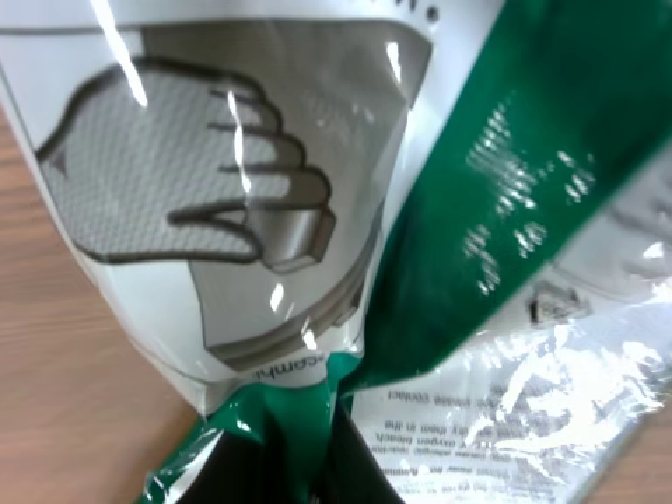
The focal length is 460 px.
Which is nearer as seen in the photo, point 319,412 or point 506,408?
point 319,412

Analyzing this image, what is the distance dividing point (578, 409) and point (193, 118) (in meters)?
0.11

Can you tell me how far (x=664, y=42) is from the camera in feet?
0.23

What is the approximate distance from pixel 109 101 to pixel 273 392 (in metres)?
0.05

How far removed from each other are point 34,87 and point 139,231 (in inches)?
0.99

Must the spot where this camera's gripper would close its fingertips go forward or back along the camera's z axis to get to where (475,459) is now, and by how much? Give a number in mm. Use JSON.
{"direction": "forward", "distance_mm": 26}

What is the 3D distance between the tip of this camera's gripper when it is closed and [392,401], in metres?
0.03

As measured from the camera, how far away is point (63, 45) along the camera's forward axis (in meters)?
0.06

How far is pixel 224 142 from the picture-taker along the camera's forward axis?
0.07 m

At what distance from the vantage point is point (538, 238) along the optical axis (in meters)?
0.09

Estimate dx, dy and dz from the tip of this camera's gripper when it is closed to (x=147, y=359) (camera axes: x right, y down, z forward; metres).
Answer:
(-0.033, -0.010, 0.005)

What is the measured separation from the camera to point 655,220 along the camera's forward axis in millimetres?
90

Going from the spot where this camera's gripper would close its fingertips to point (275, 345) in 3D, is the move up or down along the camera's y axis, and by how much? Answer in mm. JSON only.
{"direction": "up", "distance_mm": 19}

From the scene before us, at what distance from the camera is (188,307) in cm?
7.5

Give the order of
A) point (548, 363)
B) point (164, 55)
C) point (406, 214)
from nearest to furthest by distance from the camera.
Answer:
point (164, 55) → point (406, 214) → point (548, 363)

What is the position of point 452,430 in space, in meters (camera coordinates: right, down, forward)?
(0.028, 0.044, 0.114)

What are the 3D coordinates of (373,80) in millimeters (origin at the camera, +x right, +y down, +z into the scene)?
(5, -26, 69)

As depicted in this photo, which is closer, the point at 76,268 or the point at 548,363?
the point at 76,268

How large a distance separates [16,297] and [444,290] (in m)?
0.09

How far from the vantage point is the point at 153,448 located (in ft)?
0.39

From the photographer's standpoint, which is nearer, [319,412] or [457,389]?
[319,412]

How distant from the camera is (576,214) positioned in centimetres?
8.7

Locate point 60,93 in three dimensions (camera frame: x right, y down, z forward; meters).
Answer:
(-0.039, -0.023, 0.061)

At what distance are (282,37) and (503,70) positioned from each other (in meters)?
0.03

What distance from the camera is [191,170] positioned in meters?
0.07

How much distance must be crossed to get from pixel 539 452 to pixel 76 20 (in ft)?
0.45

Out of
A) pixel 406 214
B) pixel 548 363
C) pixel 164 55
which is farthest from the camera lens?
pixel 548 363
